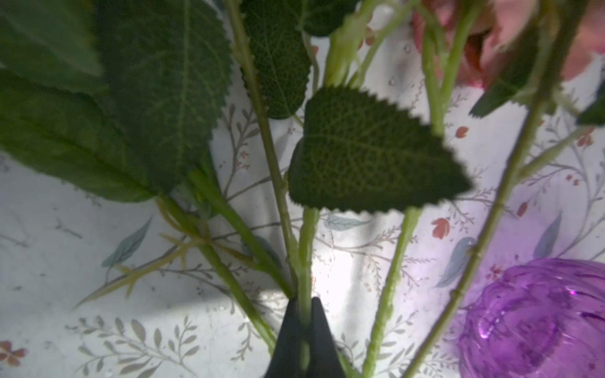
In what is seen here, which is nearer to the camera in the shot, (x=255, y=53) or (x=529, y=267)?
(x=255, y=53)

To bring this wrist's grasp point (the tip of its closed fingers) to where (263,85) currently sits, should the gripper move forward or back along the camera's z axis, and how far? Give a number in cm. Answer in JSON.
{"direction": "back", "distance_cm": 1.7}

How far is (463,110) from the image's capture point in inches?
4.06

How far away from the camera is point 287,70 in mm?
74

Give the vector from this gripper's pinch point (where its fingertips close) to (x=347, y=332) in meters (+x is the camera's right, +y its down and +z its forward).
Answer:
(0.025, 0.023, 0.023)

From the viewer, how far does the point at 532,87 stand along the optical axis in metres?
0.066

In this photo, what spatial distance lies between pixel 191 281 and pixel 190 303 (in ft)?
0.035

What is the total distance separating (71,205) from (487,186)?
0.193m

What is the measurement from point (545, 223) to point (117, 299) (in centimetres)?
23.0

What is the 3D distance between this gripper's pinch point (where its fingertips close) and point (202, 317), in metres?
0.048

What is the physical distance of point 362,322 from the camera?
117mm

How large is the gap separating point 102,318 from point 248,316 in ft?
0.206

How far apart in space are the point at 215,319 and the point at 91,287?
53 millimetres

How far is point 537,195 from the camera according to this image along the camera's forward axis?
0.121 metres

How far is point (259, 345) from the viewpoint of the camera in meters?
0.109

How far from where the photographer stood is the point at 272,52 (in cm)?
7.1

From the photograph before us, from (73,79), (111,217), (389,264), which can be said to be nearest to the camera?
(73,79)

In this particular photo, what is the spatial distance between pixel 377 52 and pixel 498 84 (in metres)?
0.045

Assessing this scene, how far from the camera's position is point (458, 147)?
10.7 centimetres

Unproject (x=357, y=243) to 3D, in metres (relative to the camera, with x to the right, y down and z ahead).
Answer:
(0.027, 0.025, 0.107)

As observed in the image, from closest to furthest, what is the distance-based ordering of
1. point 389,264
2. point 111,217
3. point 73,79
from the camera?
point 73,79, point 111,217, point 389,264

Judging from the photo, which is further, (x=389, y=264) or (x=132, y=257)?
(x=389, y=264)

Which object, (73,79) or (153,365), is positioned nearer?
(73,79)

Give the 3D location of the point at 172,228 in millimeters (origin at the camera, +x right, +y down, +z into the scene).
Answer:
(-56, 16, 91)

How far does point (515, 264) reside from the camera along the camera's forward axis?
0.128 m

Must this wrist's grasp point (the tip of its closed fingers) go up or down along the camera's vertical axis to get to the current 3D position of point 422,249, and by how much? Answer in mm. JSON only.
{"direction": "up", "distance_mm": 20}

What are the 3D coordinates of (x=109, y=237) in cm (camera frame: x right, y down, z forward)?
(-8.0, 1.9, 8.8)
